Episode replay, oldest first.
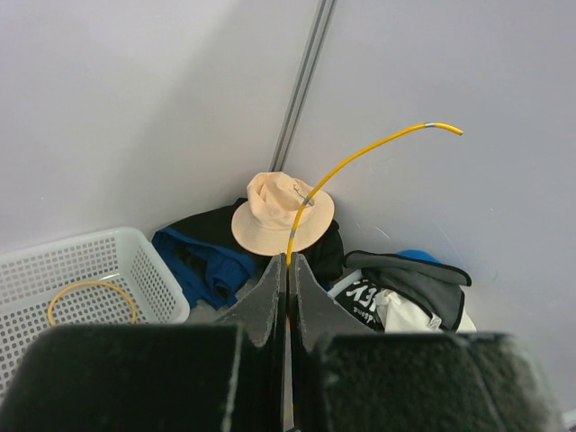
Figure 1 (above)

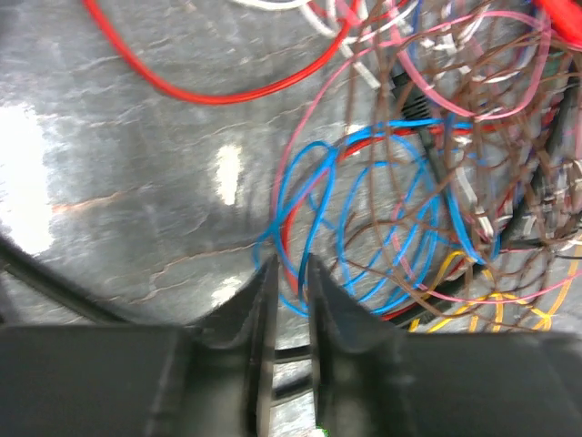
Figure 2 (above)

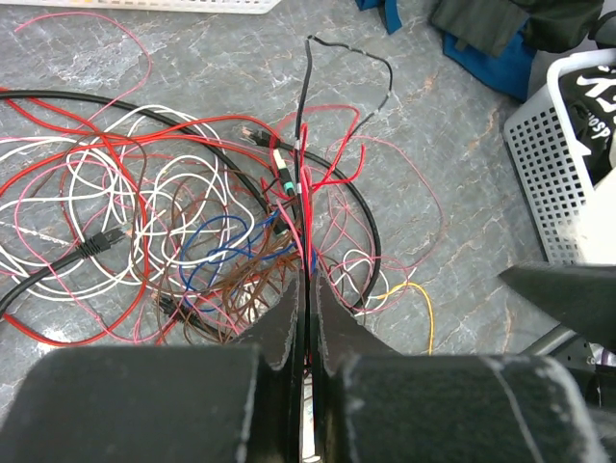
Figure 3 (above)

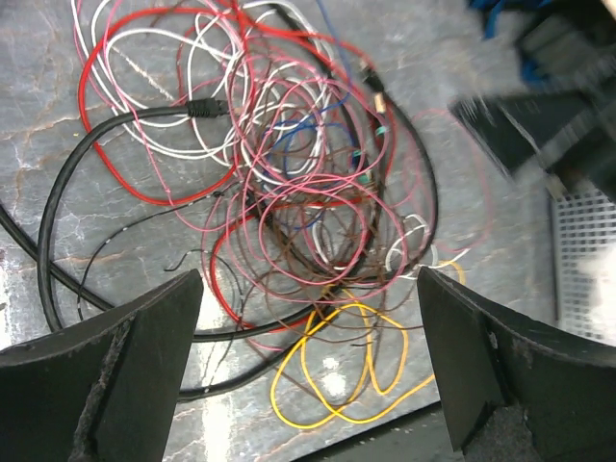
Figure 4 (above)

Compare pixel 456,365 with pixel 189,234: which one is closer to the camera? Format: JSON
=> {"result": "pixel 456,365"}
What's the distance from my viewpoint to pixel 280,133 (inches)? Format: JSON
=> {"result_in": 12.7}
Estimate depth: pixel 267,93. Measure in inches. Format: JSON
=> {"result_in": 12.5}
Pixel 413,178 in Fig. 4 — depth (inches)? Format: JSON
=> {"result_in": 16.3}
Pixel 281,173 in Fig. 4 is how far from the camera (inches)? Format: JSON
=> {"result_in": 12.7}
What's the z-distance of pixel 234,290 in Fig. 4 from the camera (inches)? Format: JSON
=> {"result_in": 11.7}
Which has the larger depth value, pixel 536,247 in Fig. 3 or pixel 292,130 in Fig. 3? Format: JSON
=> {"result": "pixel 536,247 in Fig. 3"}
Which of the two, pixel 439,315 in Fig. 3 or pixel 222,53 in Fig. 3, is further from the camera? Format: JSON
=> {"result": "pixel 439,315 in Fig. 3"}
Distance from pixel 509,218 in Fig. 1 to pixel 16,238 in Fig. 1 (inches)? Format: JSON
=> {"result_in": 35.6}
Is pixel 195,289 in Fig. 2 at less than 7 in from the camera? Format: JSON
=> {"result": true}
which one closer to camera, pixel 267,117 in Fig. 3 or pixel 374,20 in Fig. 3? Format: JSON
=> {"result": "pixel 267,117 in Fig. 3"}
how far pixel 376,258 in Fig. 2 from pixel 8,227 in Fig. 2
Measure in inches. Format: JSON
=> {"result_in": 6.1}
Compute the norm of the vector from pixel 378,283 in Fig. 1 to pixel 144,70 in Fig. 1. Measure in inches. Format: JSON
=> {"result_in": 24.2}
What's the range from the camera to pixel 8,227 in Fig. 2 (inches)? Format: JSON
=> {"result_in": 4.5}
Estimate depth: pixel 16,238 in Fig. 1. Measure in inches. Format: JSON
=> {"result_in": 24.0}
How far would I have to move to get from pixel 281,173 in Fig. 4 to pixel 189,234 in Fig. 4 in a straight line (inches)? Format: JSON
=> {"result_in": 3.6}
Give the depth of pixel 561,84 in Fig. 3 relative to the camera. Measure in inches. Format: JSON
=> {"result_in": 17.8}
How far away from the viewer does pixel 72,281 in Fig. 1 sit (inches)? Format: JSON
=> {"result_in": 27.4}
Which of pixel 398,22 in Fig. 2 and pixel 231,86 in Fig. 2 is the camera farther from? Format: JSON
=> {"result": "pixel 398,22 in Fig. 2"}
